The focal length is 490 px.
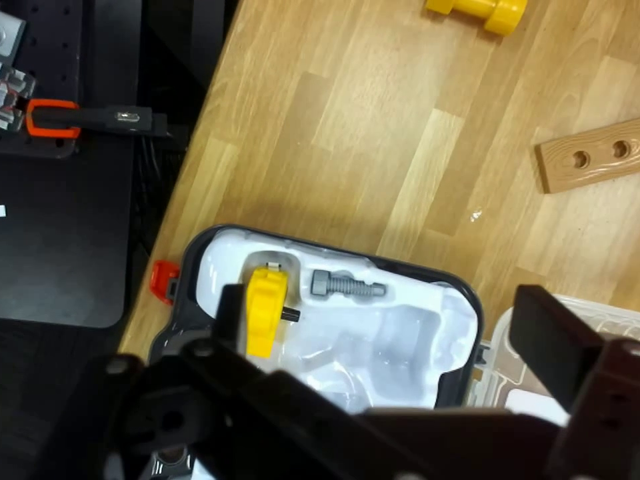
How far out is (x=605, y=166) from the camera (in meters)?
0.393

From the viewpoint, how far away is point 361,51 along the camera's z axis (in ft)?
1.263

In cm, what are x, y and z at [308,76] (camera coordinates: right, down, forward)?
(-1.0, -12.9, 38.5)

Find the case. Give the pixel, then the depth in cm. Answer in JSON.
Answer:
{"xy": [415, 272], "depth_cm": 35.4}

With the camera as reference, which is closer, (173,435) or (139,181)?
(173,435)

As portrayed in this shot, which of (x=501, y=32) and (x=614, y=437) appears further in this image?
(x=501, y=32)

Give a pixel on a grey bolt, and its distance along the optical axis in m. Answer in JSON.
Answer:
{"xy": [349, 285], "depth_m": 0.351}

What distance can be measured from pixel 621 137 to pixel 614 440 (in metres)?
0.377

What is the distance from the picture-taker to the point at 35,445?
3.783ft

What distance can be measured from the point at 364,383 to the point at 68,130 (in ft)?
0.971

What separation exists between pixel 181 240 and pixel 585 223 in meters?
0.324

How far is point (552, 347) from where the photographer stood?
14.0cm

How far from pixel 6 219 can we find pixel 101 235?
0.259ft

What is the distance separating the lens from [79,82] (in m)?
0.367

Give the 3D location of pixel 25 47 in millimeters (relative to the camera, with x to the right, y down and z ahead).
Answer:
(-225, -148, 363)

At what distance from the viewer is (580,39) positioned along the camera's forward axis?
390 mm

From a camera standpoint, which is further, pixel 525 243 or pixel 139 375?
pixel 525 243

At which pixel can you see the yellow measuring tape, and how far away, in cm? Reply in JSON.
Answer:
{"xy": [266, 310], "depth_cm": 33.8}

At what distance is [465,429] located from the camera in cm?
9.3

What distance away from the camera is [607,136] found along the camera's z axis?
15.40 inches
